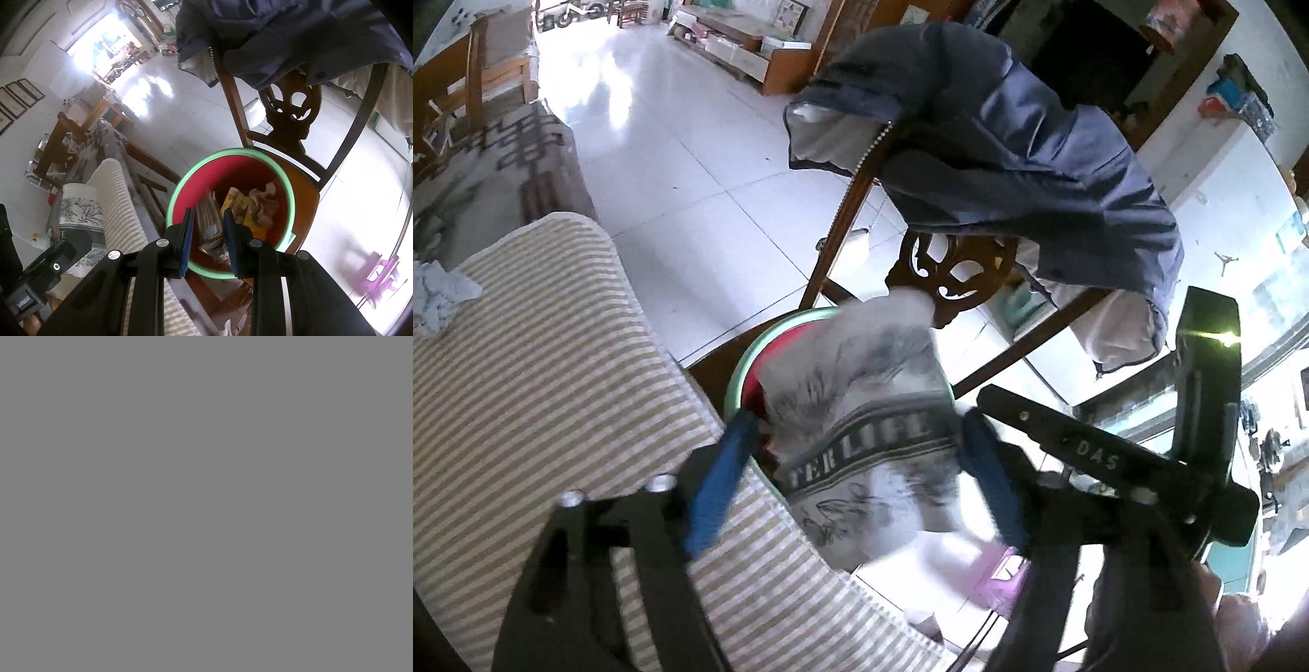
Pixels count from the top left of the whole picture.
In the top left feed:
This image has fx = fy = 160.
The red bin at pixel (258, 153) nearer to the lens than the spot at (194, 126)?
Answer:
yes
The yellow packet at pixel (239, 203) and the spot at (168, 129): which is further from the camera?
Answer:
spot at (168, 129)
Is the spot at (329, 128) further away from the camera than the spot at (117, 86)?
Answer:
no
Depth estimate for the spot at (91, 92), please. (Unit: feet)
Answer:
7.4
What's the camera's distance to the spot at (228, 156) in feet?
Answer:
1.0
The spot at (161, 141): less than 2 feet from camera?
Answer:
no
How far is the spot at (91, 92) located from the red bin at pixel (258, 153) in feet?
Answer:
11.6
